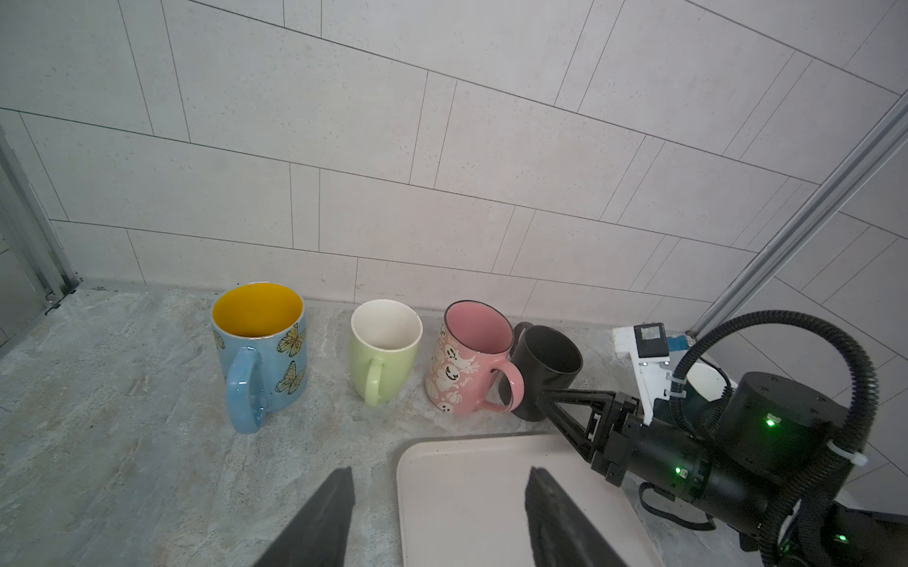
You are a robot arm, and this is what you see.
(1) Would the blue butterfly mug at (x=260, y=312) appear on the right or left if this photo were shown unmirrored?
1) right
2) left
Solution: 2
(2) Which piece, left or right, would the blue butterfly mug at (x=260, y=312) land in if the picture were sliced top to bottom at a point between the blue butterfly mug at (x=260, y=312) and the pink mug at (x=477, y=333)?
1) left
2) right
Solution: 1
